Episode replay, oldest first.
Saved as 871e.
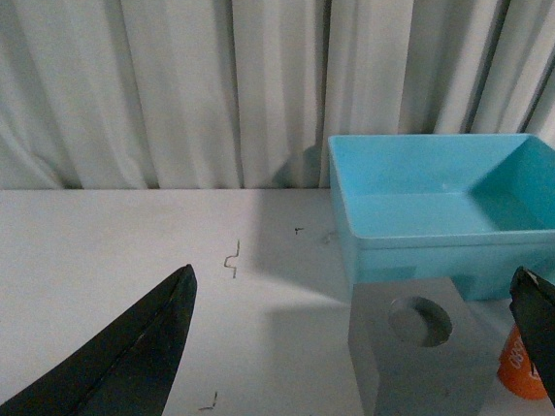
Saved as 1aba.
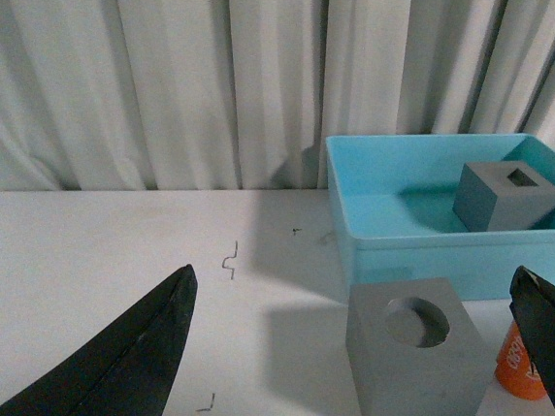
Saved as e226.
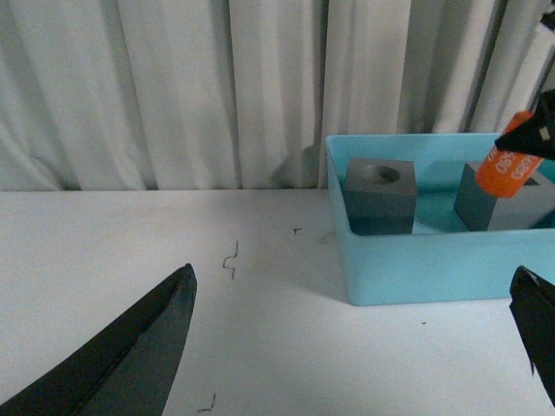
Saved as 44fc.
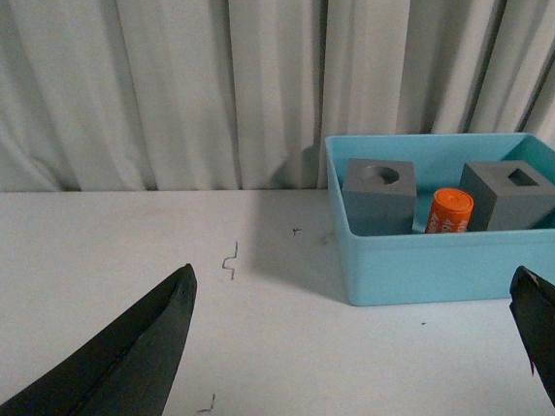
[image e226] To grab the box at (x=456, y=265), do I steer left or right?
right
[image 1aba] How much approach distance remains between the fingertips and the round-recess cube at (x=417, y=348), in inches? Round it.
4
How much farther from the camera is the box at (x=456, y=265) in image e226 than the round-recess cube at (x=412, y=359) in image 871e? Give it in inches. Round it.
4
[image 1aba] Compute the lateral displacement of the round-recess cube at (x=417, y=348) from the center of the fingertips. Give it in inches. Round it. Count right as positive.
+3
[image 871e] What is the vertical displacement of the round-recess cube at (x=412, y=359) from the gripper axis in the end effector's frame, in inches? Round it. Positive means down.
+7
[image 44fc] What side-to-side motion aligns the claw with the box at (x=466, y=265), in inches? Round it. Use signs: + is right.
+6
